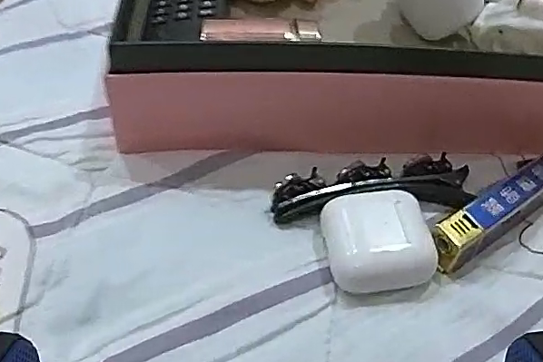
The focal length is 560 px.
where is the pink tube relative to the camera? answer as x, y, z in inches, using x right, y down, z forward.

-0.1, -2.5, 9.3

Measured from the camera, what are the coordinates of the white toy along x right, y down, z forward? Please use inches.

5.4, -3.4, 10.7

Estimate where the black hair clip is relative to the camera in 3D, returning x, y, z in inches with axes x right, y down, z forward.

1.8, 0.1, 9.3

